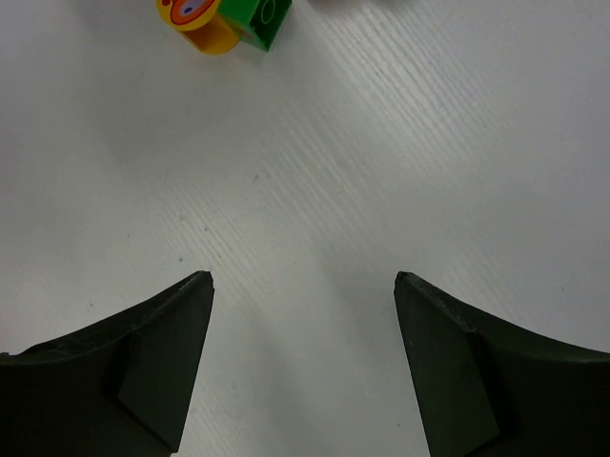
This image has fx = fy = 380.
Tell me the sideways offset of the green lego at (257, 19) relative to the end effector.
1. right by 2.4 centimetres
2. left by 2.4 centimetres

2

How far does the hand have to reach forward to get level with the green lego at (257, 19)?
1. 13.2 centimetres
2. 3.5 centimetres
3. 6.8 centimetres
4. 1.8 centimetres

1

